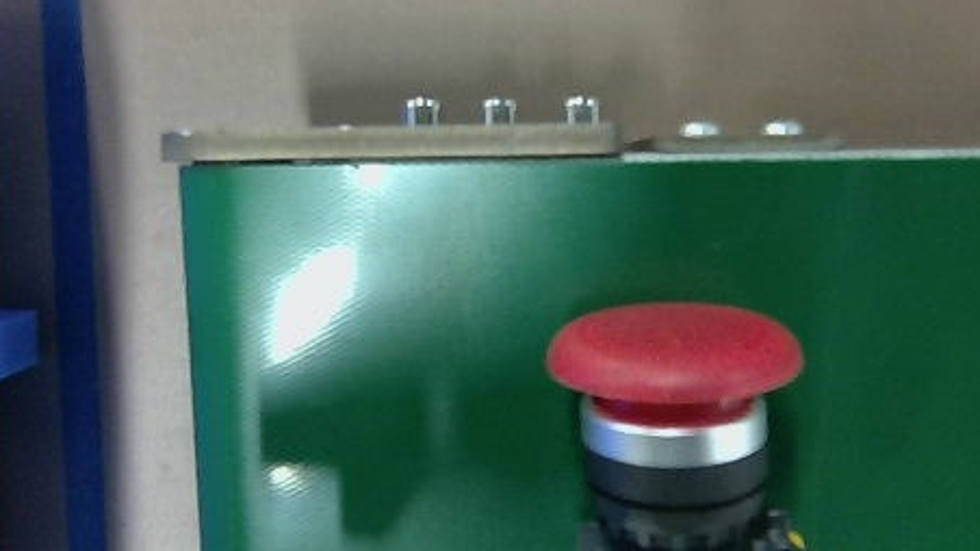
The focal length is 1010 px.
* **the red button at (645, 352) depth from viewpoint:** 168 millimeters
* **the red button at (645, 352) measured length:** 44 millimeters
